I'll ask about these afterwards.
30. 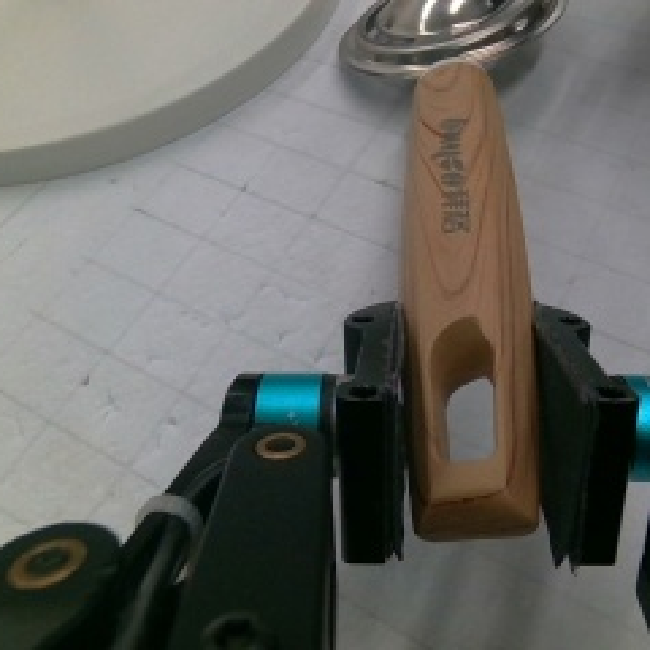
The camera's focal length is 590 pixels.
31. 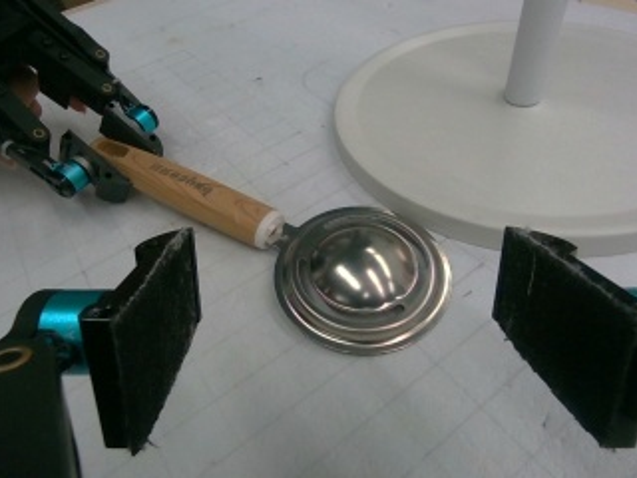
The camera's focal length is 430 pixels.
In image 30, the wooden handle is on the right.
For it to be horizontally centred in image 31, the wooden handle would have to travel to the right.
